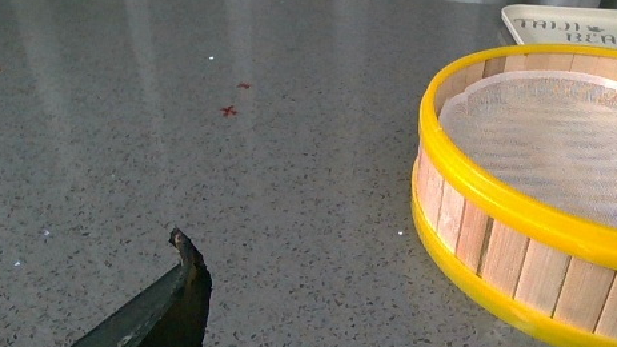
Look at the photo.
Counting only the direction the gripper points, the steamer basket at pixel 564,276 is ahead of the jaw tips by 8.7 cm.
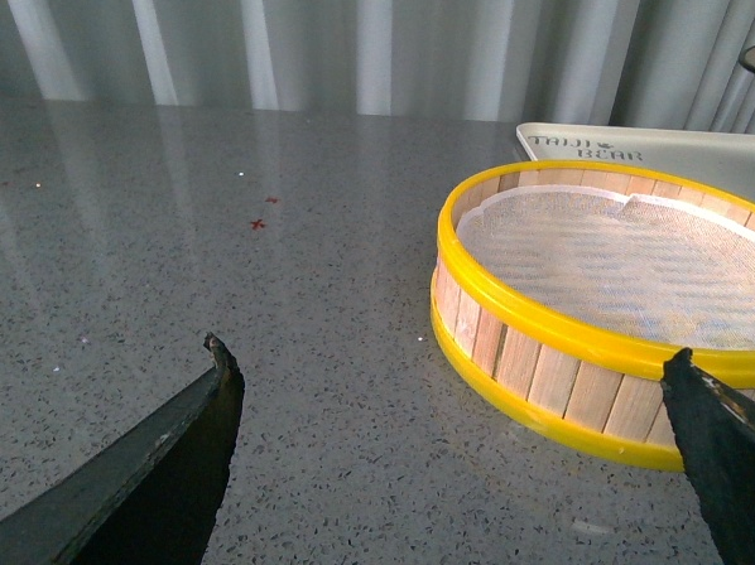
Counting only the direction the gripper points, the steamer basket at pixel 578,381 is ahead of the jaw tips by 8.5 cm.
